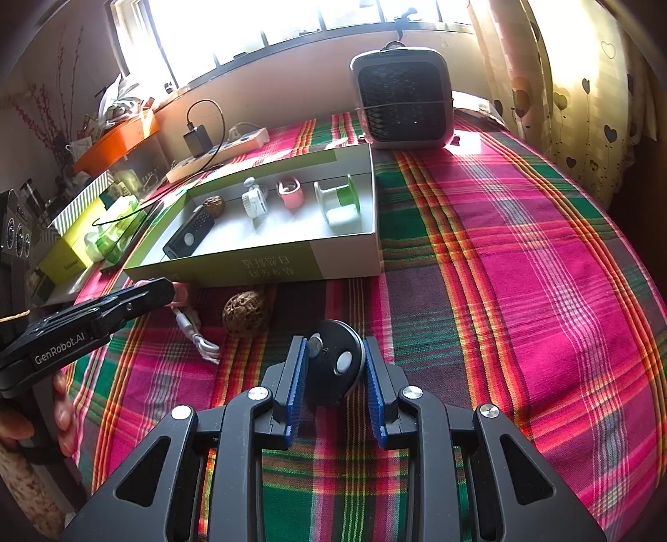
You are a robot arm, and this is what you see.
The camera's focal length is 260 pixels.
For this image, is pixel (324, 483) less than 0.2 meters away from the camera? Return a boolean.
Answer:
true
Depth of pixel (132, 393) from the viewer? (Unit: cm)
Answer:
approximately 14.3 centimeters
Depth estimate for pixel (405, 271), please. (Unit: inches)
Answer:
approximately 6.4 inches
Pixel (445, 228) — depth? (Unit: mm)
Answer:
approximately 181 millimeters
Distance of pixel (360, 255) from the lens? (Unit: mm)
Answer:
approximately 151 millimeters
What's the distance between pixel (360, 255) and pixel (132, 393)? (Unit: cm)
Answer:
approximately 20.5 centimeters
